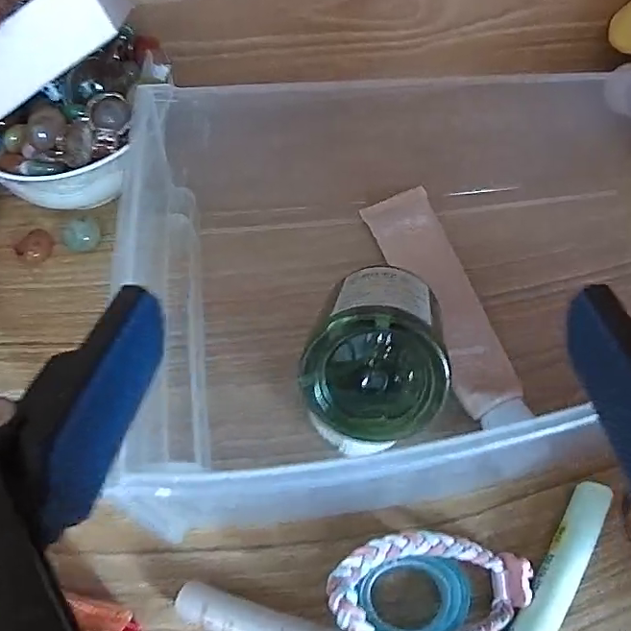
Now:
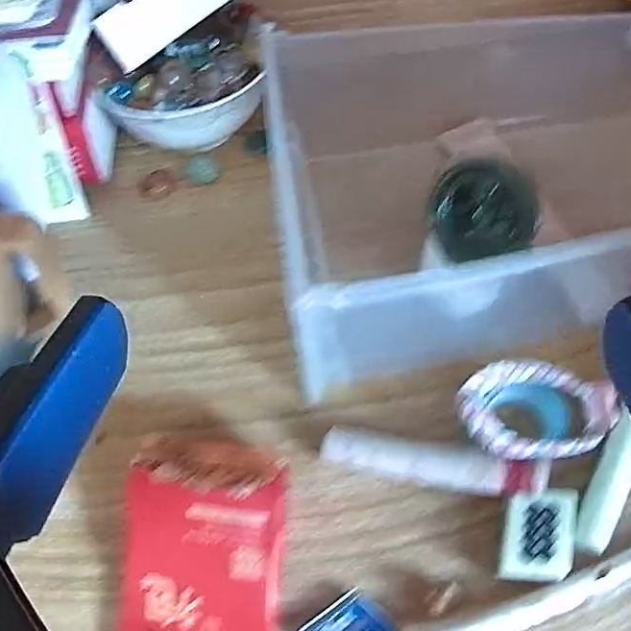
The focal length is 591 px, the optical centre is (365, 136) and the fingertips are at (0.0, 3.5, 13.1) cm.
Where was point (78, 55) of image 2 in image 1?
out of view
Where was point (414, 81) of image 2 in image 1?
[334, 144]
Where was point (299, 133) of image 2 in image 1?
[190, 201]
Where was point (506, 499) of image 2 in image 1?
out of view
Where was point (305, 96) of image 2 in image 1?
[197, 161]
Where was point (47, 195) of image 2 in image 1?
out of view
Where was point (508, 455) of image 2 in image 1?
out of view
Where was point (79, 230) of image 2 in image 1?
out of view
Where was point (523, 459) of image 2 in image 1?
out of view
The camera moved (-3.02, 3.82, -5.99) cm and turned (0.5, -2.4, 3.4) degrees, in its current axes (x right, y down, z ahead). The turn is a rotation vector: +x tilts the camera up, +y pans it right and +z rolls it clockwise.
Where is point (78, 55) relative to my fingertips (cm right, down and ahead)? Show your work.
Same point in image 1: out of view, so can't triangulate
Depth ≈ 27.0 cm
Right of the camera ≈ -14.4 cm
Down from the camera ≈ -4.1 cm
From the fingertips = (right, down, depth) - fingertips = (-14.4, -4.1, 27.0) - (0.0, 3.5, 13.1) = (-14.4, -7.6, 13.9) cm
Between the fingers? no
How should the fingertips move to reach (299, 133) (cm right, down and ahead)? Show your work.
Same point in image 1: (190, 201)
Lens distortion: small
Corrected for the turn = (190, 201) rotated by (-0.5, 2.4, -3.4) degrees = (221, 215)
Parallax in y = 215 - 133 = 82 px
Pixels from centre = 215 - 136 = 79 px
Depth = (focal length · move down - pixels from centre · move ahead) / parallax = (591 · 3.82 - 79 · (-5.99)) / 82 = (2257.62 - (-473.21)) / 82 = 2730.83 / 82 = 33.3 cm
Right of the camera = (x - centre x) · depth / focal length = (299 - 365) · 33.3 / 591 = -3.7 cm
Down from the camera = (y - centre y) · depth / focal length = (133 - 136) · 33.3 / 591 = -0.2 cm
From the fingertips = (right, down, depth) - fingertips = (-3.7, -0.2, 33.3) - (0.0, 3.5, 13.1) = (-3.7, -3.7, 20.2) cm
Between the fingers? no
